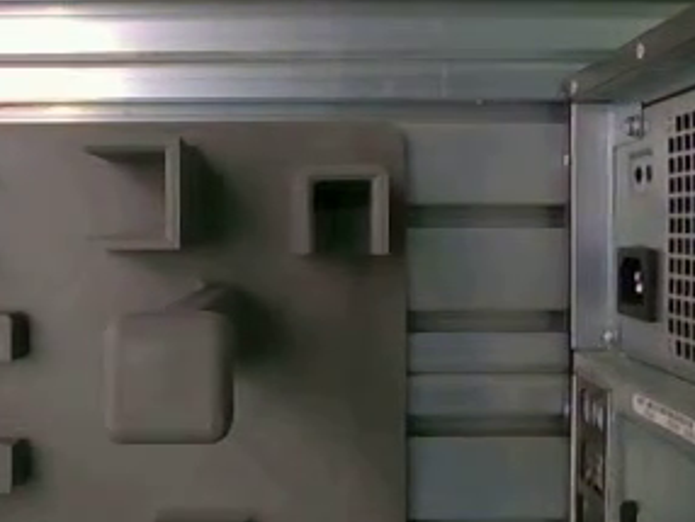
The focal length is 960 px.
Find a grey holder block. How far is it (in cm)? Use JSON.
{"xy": [341, 207], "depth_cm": 34.8}
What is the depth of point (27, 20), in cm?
36.9
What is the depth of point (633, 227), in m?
0.331
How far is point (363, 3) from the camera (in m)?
0.367
